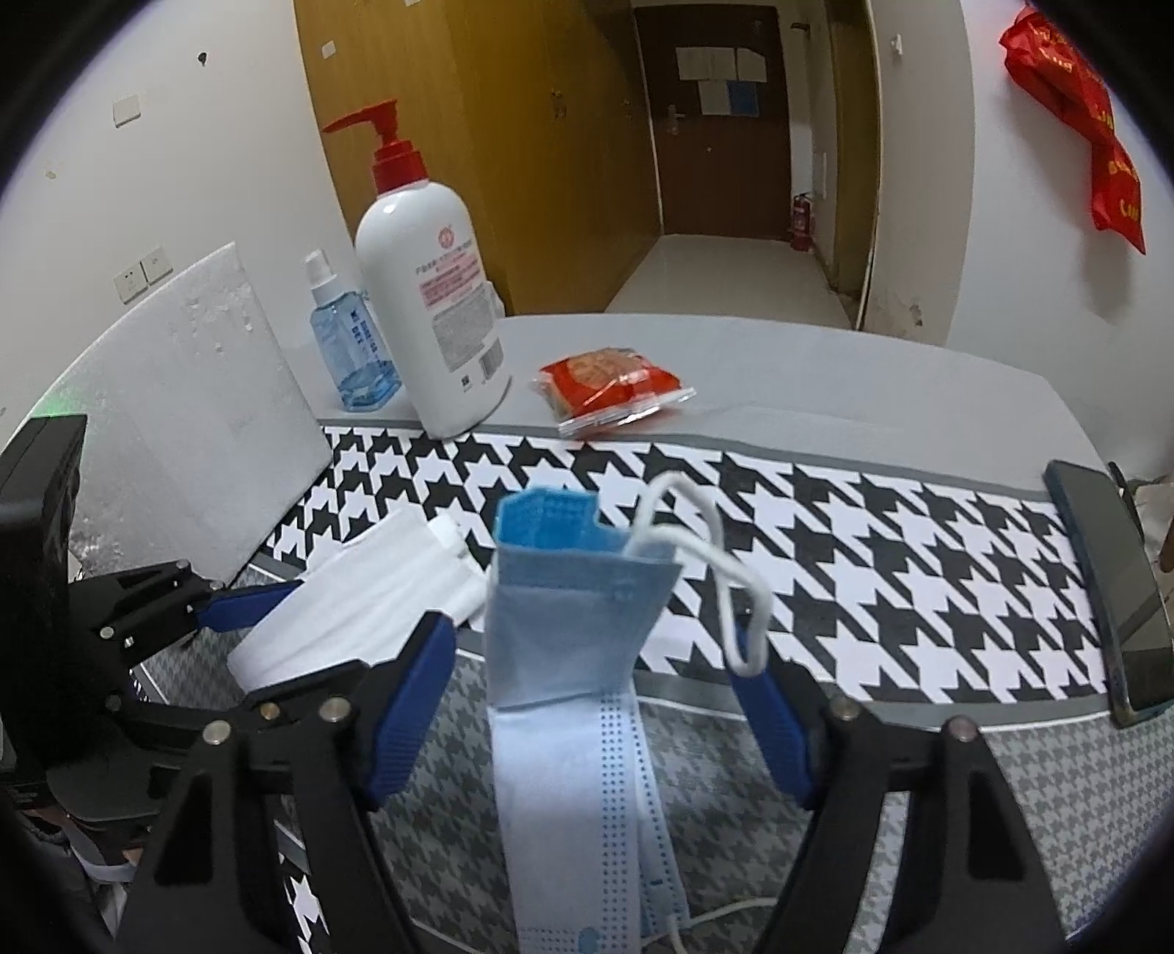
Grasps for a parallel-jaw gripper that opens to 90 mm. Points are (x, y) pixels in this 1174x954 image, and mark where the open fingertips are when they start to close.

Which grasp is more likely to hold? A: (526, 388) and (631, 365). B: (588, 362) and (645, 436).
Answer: B

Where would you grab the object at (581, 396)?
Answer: [[544, 414], [703, 392]]

